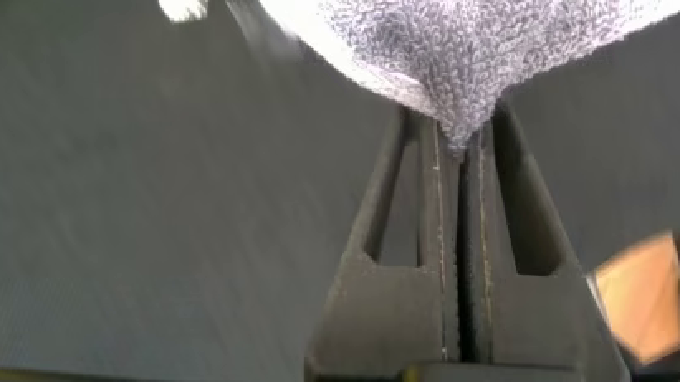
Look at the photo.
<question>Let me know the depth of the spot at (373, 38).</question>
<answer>0.120m.</answer>
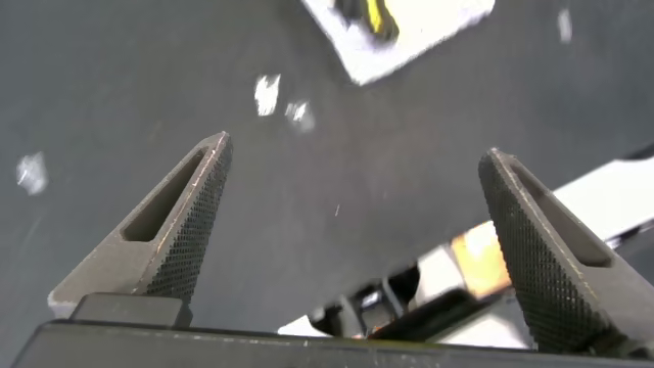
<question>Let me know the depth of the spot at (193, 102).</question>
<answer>0.292m.</answer>
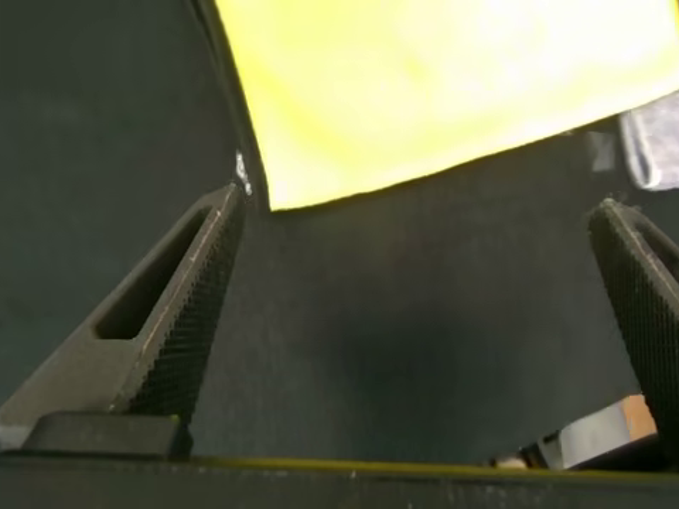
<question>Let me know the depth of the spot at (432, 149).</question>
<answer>0.267m.</answer>
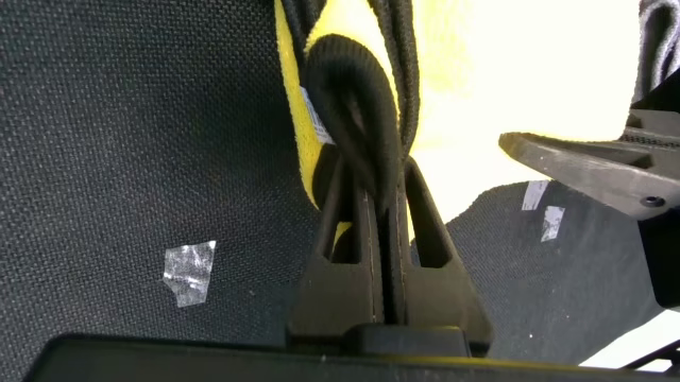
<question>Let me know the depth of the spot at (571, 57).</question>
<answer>0.118m.</answer>
